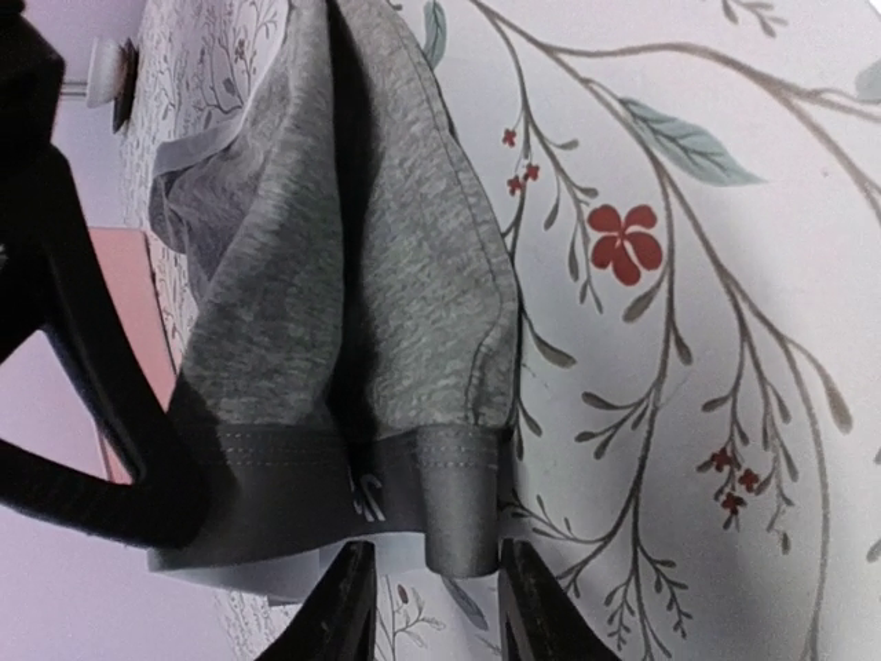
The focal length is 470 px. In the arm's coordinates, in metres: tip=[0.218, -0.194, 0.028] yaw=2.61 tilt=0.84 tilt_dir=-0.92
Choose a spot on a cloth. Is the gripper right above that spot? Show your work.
Cloth: pixel (344, 395)
Where the gripper would land: (438, 561)
Gap right in the image ≈ -0.044 m
Gap up in the image ≈ 0.026 m
Image right, in the arm's axes = (cos(yaw), sin(yaw)) = (cos(2.61), sin(2.61)) = (-0.862, 0.507)
Image up, in the arm's axes = (-sin(yaw), cos(yaw)) = (-0.507, -0.862)
Move = gap right * image right + gap up * image up = -0.044 * (-0.862, 0.507) + 0.026 * (-0.507, -0.862) = (0.025, -0.045) m
Goal = tip + move = (0.218, -0.194) + (0.025, -0.045) = (0.243, -0.239) m
Distance to move = sqrt(0.025^2 + (-0.045)^2) = 0.051 m
Lined up (within 0.02 m)? 0.051 >= 0.02, so no
